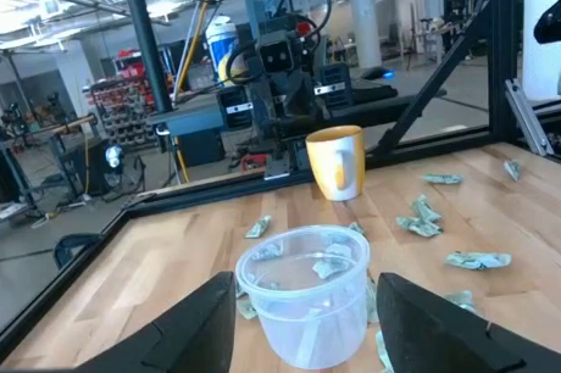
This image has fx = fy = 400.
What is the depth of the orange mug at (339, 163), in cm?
49.2
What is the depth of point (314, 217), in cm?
44.8
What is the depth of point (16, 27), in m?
3.121
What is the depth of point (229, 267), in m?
0.398
